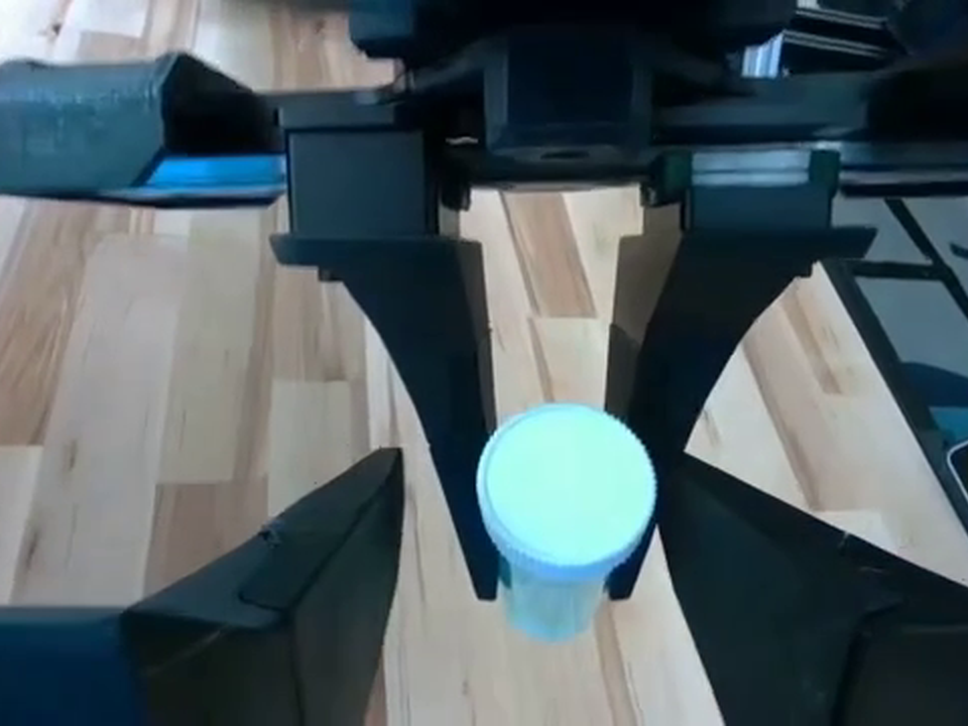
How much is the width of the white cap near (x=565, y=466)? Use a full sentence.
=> The real-world width of the white cap near (x=565, y=466) is close to 0.025 metres.
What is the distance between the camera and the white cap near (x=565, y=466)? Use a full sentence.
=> The white cap near (x=565, y=466) lies at roughly 0.095 metres from the camera.
